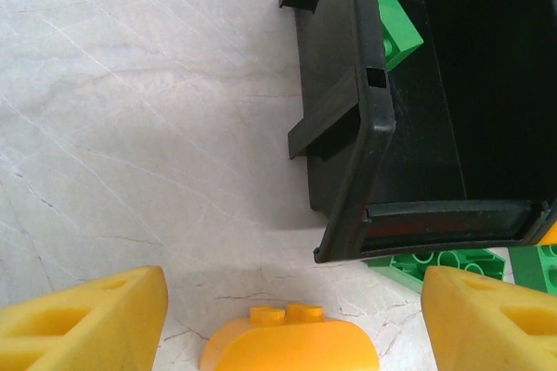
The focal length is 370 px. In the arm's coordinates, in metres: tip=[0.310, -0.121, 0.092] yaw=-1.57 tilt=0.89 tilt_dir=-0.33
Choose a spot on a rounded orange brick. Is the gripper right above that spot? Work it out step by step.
Rounded orange brick: at (290, 345)
Going straight down, the gripper lands at: (230, 289)
Error right in the picture: about 0.015 m
Error up in the picture: about -0.019 m
Picture right, in the arm's axes = (cos(yaw), sin(yaw)) = (cos(-1.57), sin(-1.57)) = (0.001, -1.000)
Picture up, in the arm's axes = (-sin(yaw), cos(yaw)) = (1.000, 0.001)
Move = error right * picture right + error up * picture up = 0.015 * (0.001, -1.000) + (-0.019) * (1.000, 0.001) = (-0.019, -0.015) m
New position = tip + move = (0.310, -0.121) + (-0.019, -0.015) = (0.291, -0.136) m
Length of the move = sqrt((-0.019)^2 + (-0.015)^2) = 0.024 m
Lined up (within 0.02 m)? 0.024 >= 0.02, so no
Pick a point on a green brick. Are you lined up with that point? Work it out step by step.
Green brick: at (396, 30)
Going straight down, the gripper lands at: (230, 289)
Error right in the picture: about 0.071 m
Error up in the picture: about 0.127 m
Picture right, in the arm's axes = (cos(yaw), sin(yaw)) = (cos(-1.57), sin(-1.57)) = (0.001, -1.000)
Picture up, in the arm's axes = (-sin(yaw), cos(yaw)) = (1.000, 0.001)
Move = error right * picture right + error up * picture up = 0.071 * (0.001, -1.000) + 0.127 * (1.000, 0.001) = (0.127, -0.071) m
New position = tip + move = (0.310, -0.121) + (0.127, -0.071) = (0.437, -0.192) m
Length of the move = sqrt(0.127^2 + (-0.071)^2) = 0.145 m
Lined up (within 0.02 m)? 0.145 >= 0.02, so no
